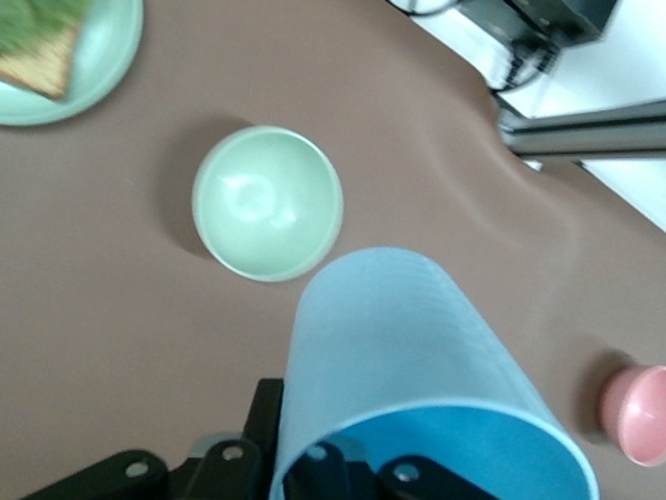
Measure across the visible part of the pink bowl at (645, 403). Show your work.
Physical size ≈ 13.6 cm
Edges: (645, 366), (645, 465)
Apparent size = 465 − 366 = 99 px
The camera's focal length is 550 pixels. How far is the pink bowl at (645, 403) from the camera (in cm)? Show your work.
Depth = focal length × physical size ÷ apparent size = 550 × 13.6 ÷ 99 = 75.6 cm
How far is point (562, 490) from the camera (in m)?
0.13
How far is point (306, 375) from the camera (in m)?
0.13
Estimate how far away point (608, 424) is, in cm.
71.8
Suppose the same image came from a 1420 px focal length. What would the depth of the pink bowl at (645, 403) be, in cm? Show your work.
Depth = focal length × physical size ÷ apparent size = 1420 × 13.6 ÷ 99 = 195.1 cm
